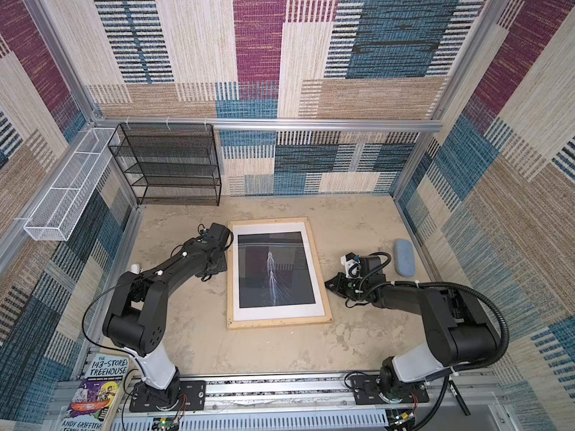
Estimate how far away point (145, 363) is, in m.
0.54
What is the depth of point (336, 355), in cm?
82.3
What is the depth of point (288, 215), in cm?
116.9
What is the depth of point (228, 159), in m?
1.12
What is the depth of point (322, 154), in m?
1.12
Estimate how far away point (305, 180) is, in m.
1.22
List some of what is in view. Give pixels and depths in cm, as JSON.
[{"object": "white wire mesh basket", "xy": [57, 217], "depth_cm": 71.5}, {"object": "black wire shelf rack", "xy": [164, 163], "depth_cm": 112.8}, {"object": "colourful treehouse book", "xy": [104, 378], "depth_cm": 75.9}]
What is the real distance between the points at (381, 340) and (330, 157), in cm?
70.4
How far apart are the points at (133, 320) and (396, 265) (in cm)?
89.4
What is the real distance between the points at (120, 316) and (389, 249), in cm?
94.8
